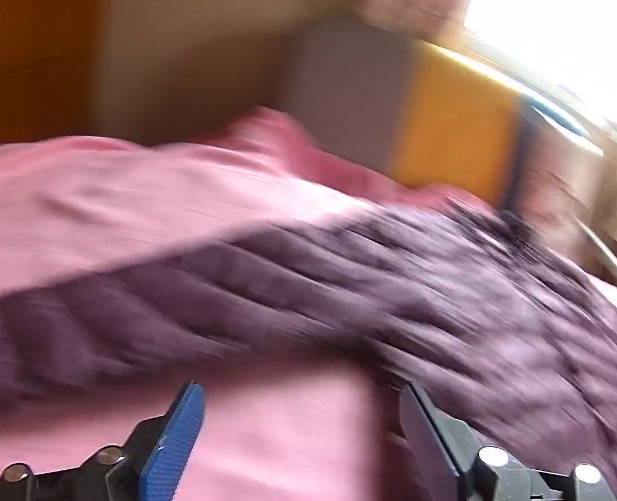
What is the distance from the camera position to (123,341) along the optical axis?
7.82 inches

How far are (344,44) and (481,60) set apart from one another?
2.003ft

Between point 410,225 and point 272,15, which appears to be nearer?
point 410,225

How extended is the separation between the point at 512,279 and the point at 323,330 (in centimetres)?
25.3

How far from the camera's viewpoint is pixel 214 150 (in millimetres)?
525

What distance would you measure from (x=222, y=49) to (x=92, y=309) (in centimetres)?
127.0

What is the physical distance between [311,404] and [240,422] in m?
0.049

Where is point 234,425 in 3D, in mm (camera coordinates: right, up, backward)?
(-44, -102, -185)

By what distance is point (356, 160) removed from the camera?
3.499ft

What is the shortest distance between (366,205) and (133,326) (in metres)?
0.351

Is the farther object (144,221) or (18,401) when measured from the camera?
(144,221)

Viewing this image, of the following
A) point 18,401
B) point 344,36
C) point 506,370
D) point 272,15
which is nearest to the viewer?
point 18,401

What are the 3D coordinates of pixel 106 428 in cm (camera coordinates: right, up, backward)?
(-11.8, -9.9, -15.9)

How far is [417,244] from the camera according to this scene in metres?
0.368

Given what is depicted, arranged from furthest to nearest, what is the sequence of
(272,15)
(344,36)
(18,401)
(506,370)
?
(272,15) > (344,36) > (506,370) > (18,401)

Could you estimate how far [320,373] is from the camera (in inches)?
9.18

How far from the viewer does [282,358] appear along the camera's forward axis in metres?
0.237

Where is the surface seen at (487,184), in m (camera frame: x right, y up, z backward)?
(0.612, 0.244, -1.094)

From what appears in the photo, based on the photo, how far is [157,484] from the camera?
0.065 m

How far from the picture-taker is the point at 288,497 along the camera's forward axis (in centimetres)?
15.2

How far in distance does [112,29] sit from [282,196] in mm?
1350

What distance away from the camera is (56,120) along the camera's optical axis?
1.004 meters
